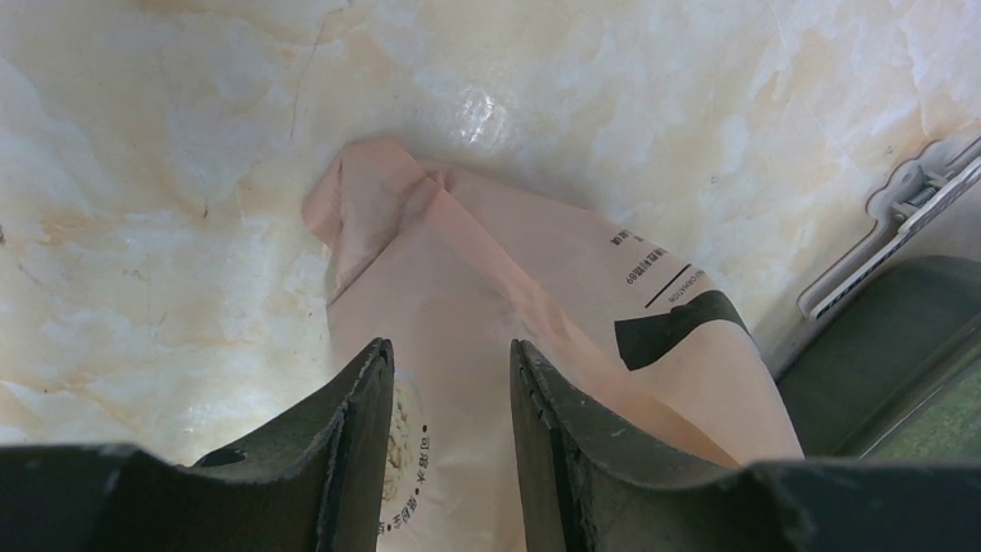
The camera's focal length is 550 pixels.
[request] Between the black strip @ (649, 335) and the image centre, which has the smaller pixel x-coordinate, the object or the centre?
[reply] The centre.
[request] Should a rope on the black strip be pulled leftwards to centre it in the frame?
[reply] Yes.
